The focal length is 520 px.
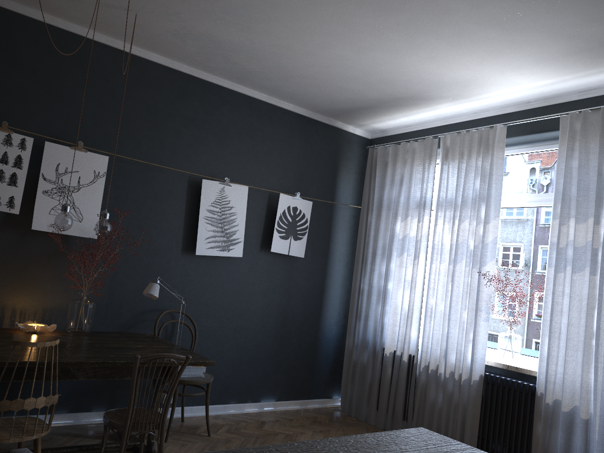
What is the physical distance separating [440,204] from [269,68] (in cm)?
191

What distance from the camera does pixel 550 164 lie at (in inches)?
173

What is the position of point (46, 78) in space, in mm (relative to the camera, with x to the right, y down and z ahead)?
(-1885, -1154, 3866)

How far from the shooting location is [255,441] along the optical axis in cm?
411

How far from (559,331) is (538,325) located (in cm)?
57

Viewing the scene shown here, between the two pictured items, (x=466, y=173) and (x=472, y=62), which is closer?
(x=472, y=62)

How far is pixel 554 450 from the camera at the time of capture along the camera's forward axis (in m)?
3.65

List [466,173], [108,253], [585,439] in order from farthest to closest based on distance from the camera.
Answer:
[466,173]
[108,253]
[585,439]

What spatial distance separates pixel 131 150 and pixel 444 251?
278cm

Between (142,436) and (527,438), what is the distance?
2.71 metres

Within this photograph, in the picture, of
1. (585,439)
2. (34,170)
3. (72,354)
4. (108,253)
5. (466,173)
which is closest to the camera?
(72,354)

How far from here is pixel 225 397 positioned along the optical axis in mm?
4797

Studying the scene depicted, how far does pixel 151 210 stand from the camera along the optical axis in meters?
4.36

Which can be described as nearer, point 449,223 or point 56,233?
point 56,233

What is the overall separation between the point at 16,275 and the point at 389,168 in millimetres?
3451

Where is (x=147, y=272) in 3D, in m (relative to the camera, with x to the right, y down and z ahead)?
(-1.29, 0.31, 4.34)

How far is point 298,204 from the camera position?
5.15m

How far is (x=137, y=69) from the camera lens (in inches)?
168

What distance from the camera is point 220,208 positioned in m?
4.64

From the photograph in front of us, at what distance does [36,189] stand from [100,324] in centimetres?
113

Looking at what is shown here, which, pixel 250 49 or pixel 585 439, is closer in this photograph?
pixel 585 439

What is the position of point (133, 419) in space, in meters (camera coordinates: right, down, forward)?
(-0.93, 1.02, 2.88)

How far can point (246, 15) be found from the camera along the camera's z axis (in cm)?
348
